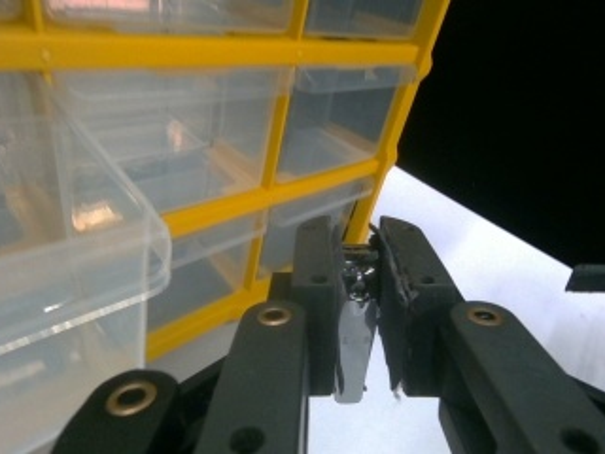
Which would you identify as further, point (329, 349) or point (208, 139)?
point (208, 139)

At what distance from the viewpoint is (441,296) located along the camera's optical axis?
0.074m

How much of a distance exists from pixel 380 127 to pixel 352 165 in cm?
3.9

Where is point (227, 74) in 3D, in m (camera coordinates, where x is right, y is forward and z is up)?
(-0.035, 0.195, 0.072)

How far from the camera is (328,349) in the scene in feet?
0.264

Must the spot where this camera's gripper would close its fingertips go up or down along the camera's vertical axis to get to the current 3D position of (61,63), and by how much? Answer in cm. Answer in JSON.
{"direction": "up", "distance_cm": 6.4}

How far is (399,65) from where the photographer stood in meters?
0.287

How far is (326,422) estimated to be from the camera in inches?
10.97

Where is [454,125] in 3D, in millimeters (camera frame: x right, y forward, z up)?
(449, 1188, 298)

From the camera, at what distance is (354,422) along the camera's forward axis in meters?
0.283

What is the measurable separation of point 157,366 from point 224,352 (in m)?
0.047

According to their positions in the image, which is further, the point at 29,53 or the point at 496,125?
the point at 496,125

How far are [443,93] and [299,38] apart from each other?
42.81 inches

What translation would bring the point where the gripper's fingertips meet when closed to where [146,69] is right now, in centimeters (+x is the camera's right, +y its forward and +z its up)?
(-7.7, 5.5, 7.1)

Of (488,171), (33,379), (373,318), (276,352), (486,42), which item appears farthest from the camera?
(488,171)

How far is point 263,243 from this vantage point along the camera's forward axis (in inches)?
12.27

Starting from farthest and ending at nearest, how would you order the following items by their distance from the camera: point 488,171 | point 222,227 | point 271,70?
point 488,171 → point 222,227 → point 271,70

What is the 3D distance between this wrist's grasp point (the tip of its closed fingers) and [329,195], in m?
0.215

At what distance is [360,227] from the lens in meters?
0.391

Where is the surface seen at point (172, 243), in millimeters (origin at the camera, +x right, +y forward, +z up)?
(-76, 243, -9)

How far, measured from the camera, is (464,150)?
1195 mm

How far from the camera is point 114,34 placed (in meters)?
0.154

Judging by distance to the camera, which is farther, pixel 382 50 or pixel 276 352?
pixel 382 50

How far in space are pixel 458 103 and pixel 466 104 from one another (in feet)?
0.075

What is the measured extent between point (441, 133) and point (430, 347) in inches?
49.26

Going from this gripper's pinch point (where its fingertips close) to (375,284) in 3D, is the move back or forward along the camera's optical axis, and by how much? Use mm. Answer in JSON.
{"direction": "back", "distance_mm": 22}

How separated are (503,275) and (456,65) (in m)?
0.861
